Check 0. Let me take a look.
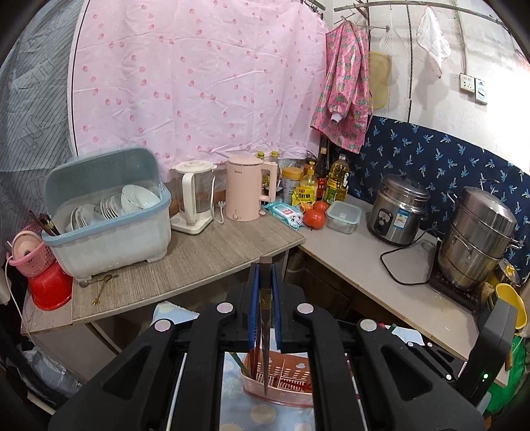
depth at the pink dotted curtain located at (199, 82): 59.5cm.
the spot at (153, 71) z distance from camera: 46.3cm.
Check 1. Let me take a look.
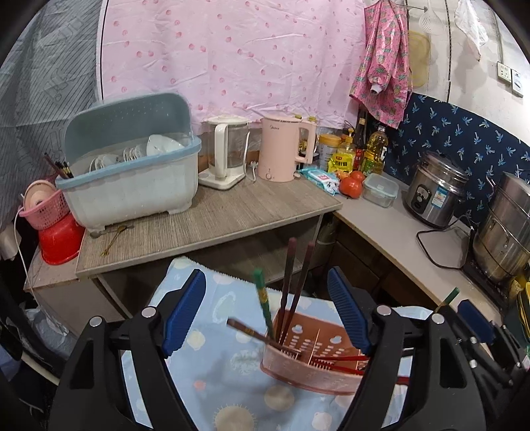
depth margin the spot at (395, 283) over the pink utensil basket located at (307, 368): 39.2cm.
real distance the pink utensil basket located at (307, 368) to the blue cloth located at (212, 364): 18.6cm.
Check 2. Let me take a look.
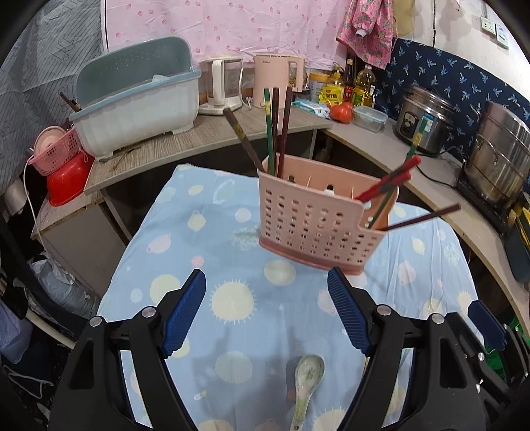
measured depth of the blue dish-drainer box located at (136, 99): 38.1cm.
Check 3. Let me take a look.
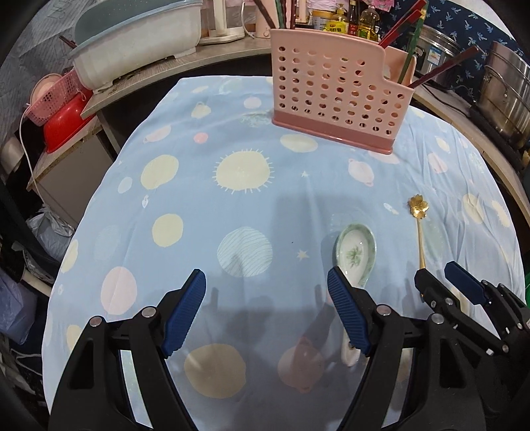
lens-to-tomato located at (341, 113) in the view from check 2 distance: 71.0cm.
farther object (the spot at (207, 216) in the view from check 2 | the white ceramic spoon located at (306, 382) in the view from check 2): The spot at (207, 216) in the view from check 2.
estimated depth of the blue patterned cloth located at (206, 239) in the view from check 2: 34.4cm.
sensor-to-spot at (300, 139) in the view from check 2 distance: 78.7cm.
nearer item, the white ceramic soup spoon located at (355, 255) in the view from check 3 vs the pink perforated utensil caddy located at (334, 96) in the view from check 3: The white ceramic soup spoon.
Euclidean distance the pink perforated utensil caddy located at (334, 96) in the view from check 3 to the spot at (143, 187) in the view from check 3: 25.8cm.
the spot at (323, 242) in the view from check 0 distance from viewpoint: 75.5cm.
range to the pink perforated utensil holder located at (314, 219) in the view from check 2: 25.3cm.
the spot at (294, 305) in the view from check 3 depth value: 14.5cm.
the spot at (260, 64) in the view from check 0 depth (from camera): 70.5cm.
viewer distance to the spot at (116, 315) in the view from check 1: 49.6cm.
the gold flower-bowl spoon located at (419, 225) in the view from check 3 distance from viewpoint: 17.8cm.
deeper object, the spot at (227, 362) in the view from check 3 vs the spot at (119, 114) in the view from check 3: The spot at (119, 114) in the view from check 3.
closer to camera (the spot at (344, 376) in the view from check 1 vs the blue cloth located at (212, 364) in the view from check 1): The spot at (344, 376) in the view from check 1.
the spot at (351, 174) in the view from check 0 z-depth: 117.4cm.
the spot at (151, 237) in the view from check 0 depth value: 47.8cm.
